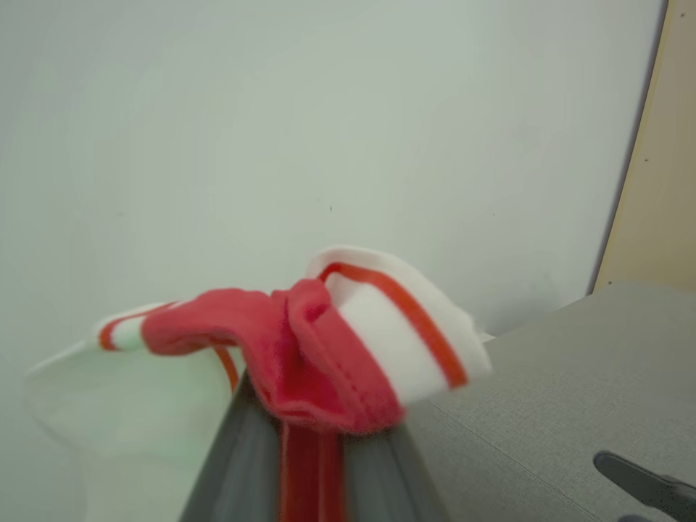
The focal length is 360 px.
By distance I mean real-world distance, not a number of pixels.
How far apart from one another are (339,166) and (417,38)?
29.2 cm

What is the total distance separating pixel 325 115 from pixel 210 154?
22.0 cm

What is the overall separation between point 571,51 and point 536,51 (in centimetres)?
18.2

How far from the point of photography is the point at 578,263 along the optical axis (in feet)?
4.926

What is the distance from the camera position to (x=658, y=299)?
87.4cm

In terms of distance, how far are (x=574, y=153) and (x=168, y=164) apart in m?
1.238

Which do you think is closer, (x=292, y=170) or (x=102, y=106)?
(x=102, y=106)

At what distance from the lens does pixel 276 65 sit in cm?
55.0

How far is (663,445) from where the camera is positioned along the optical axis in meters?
0.472

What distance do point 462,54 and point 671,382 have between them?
71.5 cm

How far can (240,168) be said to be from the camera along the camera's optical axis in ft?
1.820

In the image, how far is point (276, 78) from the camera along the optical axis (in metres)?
0.555

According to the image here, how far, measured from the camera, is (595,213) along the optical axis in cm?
145.4

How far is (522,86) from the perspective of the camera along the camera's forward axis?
951 mm

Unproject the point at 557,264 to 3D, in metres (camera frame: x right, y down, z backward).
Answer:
(0.762, 0.016, -1.380)

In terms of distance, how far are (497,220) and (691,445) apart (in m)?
0.677

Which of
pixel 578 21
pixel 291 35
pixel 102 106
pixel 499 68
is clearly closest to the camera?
pixel 102 106

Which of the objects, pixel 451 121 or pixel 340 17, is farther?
pixel 451 121

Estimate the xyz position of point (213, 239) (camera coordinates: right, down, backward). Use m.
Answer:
(-0.218, -0.035, -0.555)

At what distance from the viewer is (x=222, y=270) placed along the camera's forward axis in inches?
22.74

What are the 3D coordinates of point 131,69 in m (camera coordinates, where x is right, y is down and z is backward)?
(-0.278, -0.249, -0.428)

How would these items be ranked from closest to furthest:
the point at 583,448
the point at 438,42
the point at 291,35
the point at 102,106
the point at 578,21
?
the point at 102,106, the point at 583,448, the point at 291,35, the point at 438,42, the point at 578,21

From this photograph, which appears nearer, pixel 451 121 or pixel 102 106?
pixel 102 106
